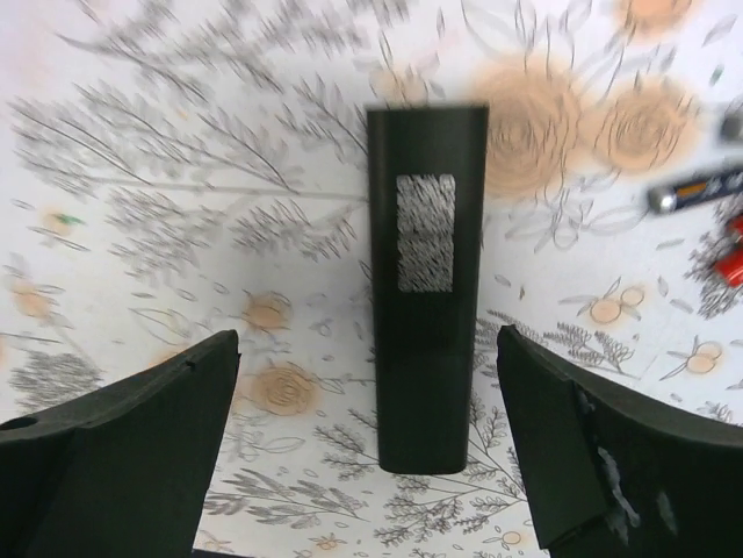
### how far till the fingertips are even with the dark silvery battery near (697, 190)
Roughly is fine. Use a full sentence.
Depth-wise, along the approach, the dark silvery battery near (697, 190) lies in front of the fingers by 4cm.

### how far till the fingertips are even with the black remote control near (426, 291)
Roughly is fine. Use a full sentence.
Depth-wise, along the approach, the black remote control near (426, 291) lies in front of the fingers by 2cm.

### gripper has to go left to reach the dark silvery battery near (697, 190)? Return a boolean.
false

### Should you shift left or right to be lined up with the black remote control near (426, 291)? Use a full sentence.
For alignment with the black remote control near (426, 291), the direction of travel is right.

